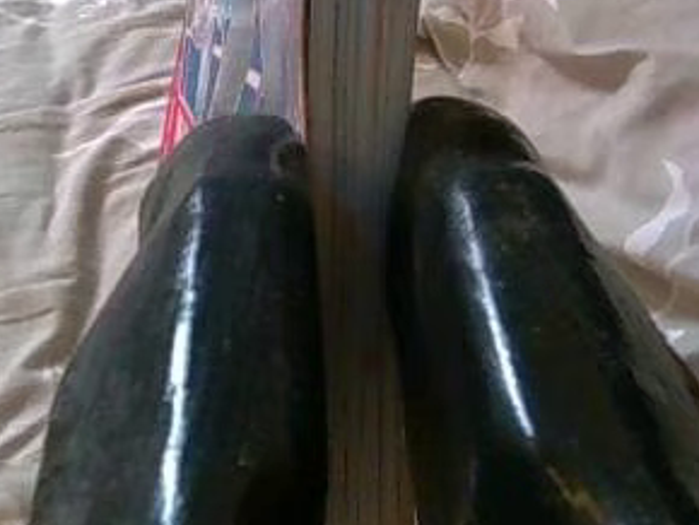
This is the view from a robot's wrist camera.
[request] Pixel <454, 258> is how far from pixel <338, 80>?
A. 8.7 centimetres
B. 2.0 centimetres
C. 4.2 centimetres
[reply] B. 2.0 centimetres
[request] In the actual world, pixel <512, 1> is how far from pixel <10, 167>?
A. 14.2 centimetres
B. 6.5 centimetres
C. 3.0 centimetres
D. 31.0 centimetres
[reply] D. 31.0 centimetres
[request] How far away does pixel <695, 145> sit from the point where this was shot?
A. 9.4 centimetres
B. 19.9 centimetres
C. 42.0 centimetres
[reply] C. 42.0 centimetres
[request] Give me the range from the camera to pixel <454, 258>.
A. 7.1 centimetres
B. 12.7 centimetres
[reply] A. 7.1 centimetres
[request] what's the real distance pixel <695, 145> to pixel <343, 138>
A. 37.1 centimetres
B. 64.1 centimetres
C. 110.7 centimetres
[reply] A. 37.1 centimetres
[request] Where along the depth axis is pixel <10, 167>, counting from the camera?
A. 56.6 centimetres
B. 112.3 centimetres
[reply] A. 56.6 centimetres
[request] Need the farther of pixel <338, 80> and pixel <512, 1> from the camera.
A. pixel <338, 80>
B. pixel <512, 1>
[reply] B. pixel <512, 1>
